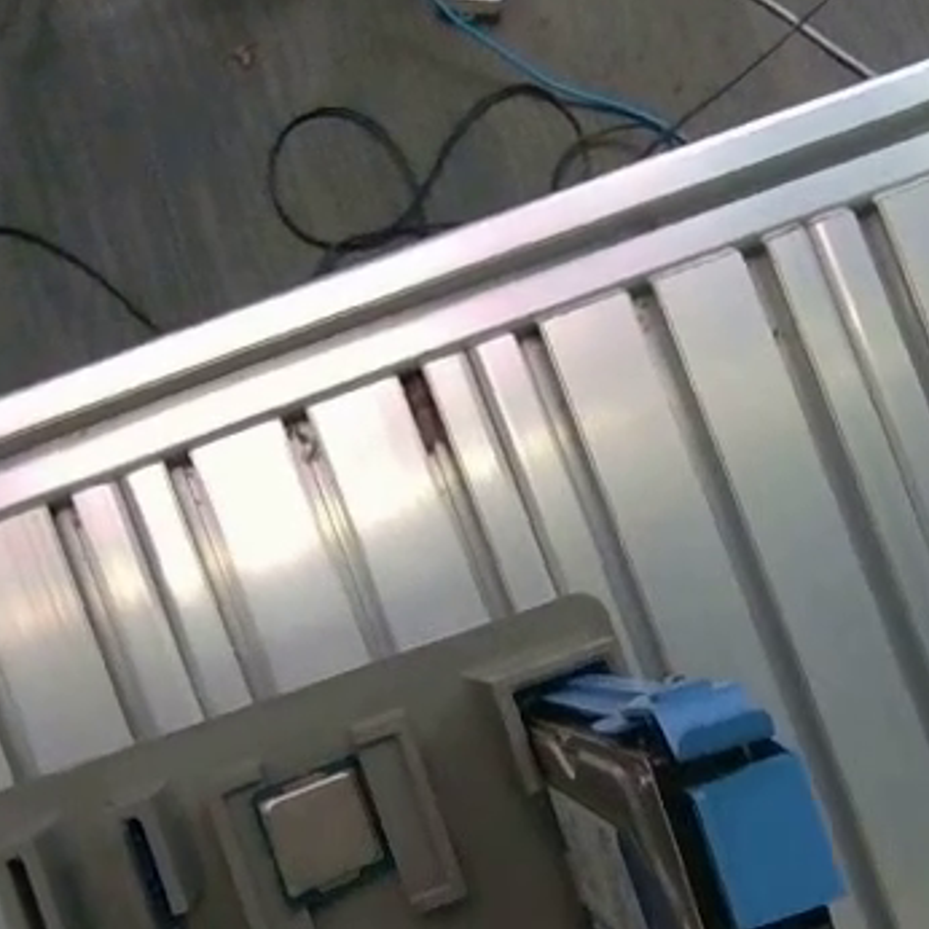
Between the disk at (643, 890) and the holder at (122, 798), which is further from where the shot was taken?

the holder

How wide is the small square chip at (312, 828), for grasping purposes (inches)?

approximately 1.2 inches

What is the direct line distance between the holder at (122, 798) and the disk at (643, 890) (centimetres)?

approximately 16.4 centimetres

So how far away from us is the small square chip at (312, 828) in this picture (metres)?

approximately 0.321 metres

